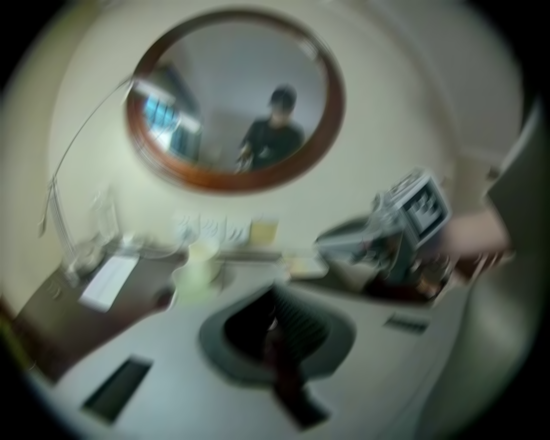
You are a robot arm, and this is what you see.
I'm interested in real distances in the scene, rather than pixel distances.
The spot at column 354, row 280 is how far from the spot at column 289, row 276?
76.0 cm
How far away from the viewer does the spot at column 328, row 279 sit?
45.3 cm
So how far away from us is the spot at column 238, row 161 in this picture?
38.4 cm
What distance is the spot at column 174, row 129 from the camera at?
30.4 cm
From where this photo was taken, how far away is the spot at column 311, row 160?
42.7 cm
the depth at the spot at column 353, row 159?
48.7 cm
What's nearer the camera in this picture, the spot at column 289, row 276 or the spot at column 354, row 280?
The spot at column 289, row 276
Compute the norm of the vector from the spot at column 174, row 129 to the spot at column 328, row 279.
75.7 cm
